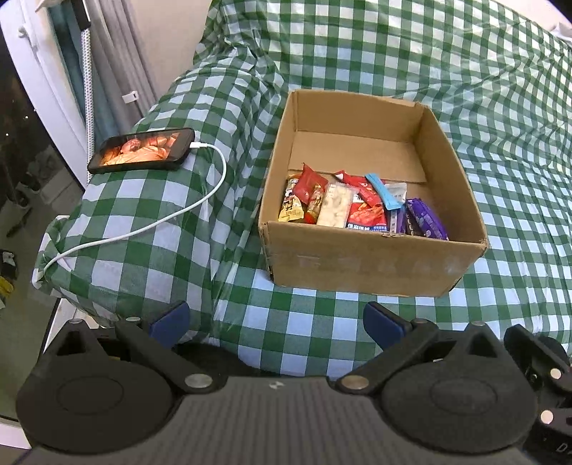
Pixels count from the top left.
Operator: Find a cardboard box. Give the pixel, then the depth in inches.
Robot: 372,265, 11.7 in
Operator: Where in the image do you see a purple wrapper, and how far from the camera (in inches)?
Robot: 425,220, 13.3 in
Operator: Ranking the surface at 218,312 and the surface at 189,264 by distance from the camera, which comes out farther?
Robot: It's the surface at 218,312.
Operator: What's the distance from my viewpoint to the snacks at 358,206 in inches?
Robot: The depth is 15.5 in.
